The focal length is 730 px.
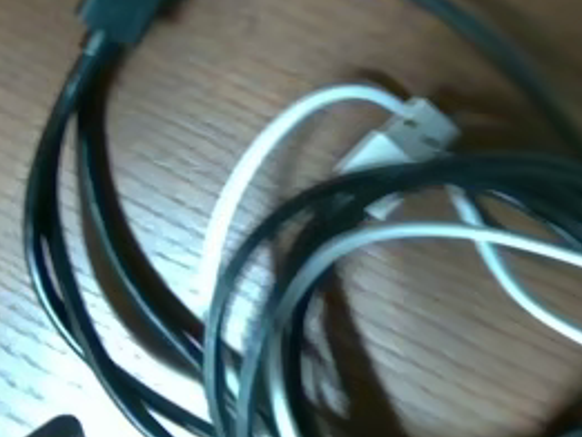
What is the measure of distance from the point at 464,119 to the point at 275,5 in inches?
2.08

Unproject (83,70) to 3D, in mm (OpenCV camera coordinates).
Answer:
(-49, -35, 174)

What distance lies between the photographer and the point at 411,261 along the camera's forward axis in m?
0.175

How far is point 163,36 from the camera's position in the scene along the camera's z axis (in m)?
0.179

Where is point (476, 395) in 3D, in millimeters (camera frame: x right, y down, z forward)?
(46, 44, 176)

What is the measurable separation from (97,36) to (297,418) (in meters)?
0.099

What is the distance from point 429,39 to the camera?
169mm

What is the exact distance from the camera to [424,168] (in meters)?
0.155

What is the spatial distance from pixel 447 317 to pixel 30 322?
108 mm

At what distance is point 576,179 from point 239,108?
0.080 meters

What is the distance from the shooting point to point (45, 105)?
18.6 cm

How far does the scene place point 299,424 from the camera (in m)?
0.163

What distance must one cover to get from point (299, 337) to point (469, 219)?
0.158 feet

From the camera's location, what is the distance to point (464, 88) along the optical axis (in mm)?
169

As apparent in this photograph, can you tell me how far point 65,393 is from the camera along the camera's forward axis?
193 millimetres

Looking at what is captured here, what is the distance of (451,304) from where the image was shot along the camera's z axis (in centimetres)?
17.5

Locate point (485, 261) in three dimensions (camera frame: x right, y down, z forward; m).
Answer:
(0.047, 0.010, 0.172)

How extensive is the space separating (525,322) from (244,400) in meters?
0.070
